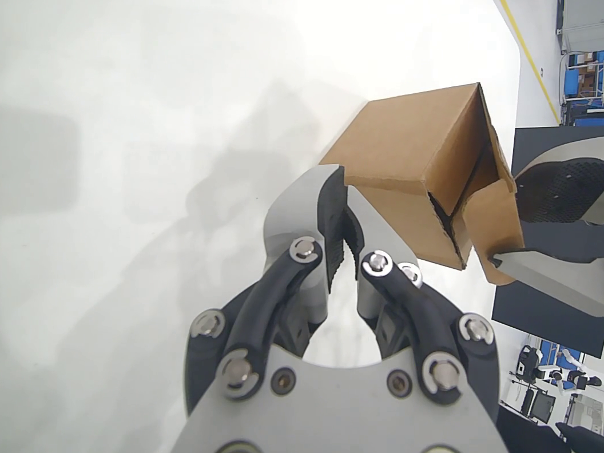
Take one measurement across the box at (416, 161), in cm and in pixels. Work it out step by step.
Actual size: about 10.8 cm
Edges: (405, 95), (433, 262)
Size in pixels = sqrt((433 - 405)^2 + (262 - 95)^2) = 169 px
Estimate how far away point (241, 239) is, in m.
0.144
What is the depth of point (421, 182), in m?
0.123
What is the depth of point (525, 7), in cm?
300.7
